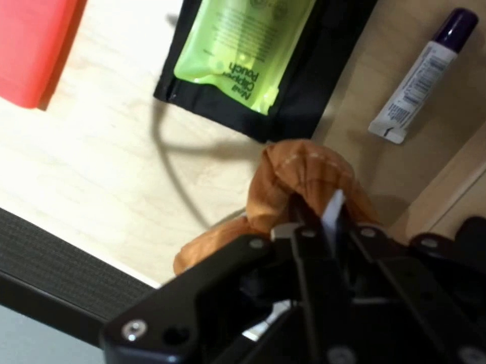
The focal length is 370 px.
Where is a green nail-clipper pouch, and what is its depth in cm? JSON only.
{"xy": [245, 55], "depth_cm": 21.1}
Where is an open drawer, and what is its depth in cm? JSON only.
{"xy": [78, 162], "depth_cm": 26.9}
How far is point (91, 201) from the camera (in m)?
0.28
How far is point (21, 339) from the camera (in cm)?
102.6
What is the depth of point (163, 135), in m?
0.26
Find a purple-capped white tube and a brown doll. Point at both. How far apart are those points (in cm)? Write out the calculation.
Purple-capped white tube: at (412, 91), depth ≈ 22.5 cm
Brown doll: at (290, 177), depth ≈ 16.1 cm
Offset across the image ≈ 9.6 cm
Depth offset = 22.5 - 16.1 = 6.4 cm
Total distance = sqrt(offset across the image^2 + depth offset^2) = sqrt(9.6^2 + 6.4^2) = 11.5 cm
